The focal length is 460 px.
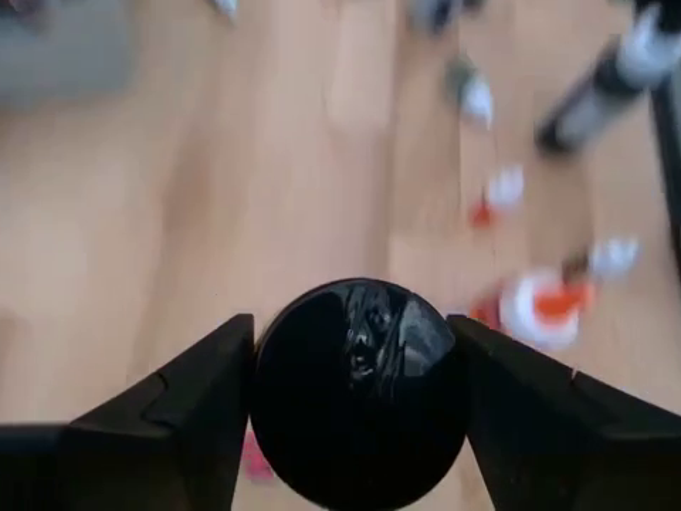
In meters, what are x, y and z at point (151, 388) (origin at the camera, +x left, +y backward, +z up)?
(0.029, -0.068, -0.020)

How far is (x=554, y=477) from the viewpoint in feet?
0.221

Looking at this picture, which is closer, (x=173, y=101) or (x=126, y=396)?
(x=126, y=396)

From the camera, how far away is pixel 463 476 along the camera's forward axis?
0.253m

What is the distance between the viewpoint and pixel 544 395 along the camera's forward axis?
69 mm

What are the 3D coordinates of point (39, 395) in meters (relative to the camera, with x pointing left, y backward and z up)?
(0.160, -0.231, -0.074)

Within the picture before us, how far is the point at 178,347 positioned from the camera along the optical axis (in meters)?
0.251

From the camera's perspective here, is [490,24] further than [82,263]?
Yes

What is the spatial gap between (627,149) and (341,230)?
22.5 cm

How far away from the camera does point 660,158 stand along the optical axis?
349 mm

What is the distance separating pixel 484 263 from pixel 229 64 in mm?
220

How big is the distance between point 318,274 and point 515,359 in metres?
0.202

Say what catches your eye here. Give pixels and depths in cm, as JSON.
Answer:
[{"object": "black lid", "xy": [358, 375], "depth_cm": 8.9}]

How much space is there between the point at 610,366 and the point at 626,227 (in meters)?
0.099

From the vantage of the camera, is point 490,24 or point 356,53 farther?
point 490,24

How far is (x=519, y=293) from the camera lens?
191 millimetres

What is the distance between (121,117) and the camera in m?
0.292

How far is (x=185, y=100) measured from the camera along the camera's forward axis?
0.997 ft
